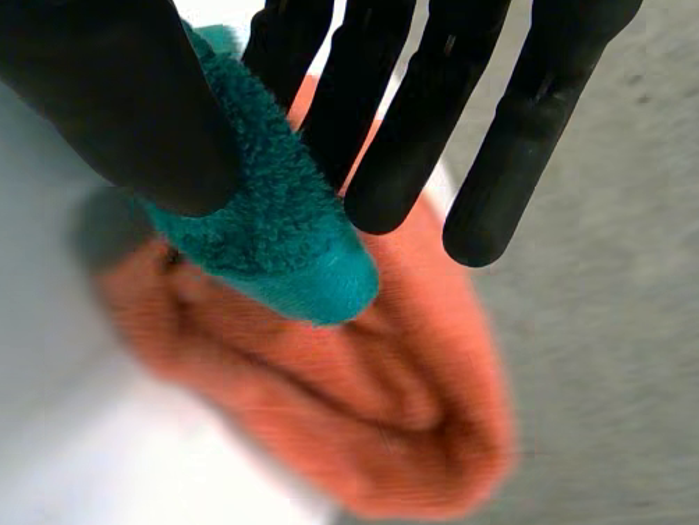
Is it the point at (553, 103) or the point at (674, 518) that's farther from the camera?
the point at (674, 518)
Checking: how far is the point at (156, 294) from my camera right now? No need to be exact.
19 cm
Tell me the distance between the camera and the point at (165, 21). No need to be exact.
7 cm
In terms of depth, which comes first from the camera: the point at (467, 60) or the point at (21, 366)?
the point at (467, 60)
